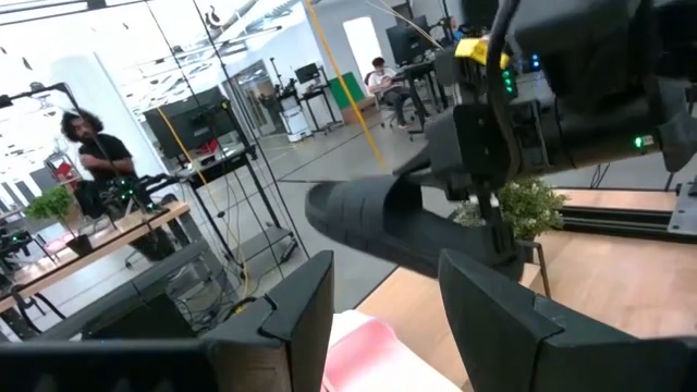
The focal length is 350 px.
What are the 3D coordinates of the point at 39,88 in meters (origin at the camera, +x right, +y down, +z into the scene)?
(-2.191, -0.779, 2.453)

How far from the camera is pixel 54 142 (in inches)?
100.01

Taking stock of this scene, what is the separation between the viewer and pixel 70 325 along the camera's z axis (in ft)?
6.780

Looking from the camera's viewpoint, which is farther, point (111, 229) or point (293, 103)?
point (293, 103)

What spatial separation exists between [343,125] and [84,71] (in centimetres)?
421.6

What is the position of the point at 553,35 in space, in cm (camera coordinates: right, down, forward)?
(10.9, -8.8, 18.8)

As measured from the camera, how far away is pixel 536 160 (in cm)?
25.4

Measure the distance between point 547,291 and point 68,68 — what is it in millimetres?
3423

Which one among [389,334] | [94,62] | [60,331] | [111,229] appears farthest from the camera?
[94,62]

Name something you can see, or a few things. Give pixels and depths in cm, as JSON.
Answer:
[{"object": "held slide", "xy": [380, 222], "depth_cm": 33.2}]

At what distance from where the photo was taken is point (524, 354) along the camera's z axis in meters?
0.061

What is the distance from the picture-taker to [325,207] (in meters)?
0.377

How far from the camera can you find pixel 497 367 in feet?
0.232

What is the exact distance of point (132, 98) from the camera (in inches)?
117.82

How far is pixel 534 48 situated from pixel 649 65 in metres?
0.068

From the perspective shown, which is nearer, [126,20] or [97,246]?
[97,246]

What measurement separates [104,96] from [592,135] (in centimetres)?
342.0

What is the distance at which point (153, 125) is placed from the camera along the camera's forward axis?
2530 millimetres
